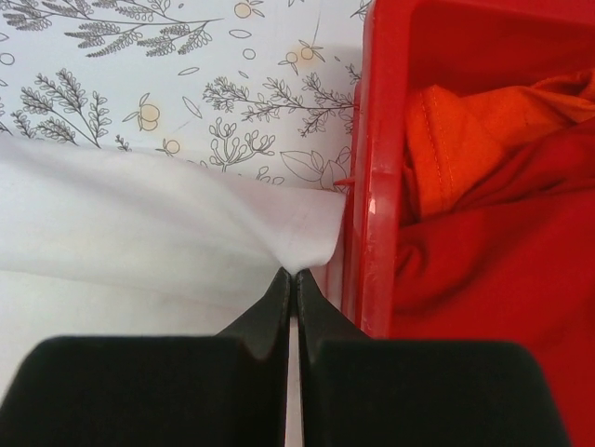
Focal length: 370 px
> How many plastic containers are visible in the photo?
There is one plastic container visible.
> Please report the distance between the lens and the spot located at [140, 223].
It's 171 mm away.
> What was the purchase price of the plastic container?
The photo cannot tell.
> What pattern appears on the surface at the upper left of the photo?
The surface bears a pattern of line-drawn leaves, sprigs and small round shapes.
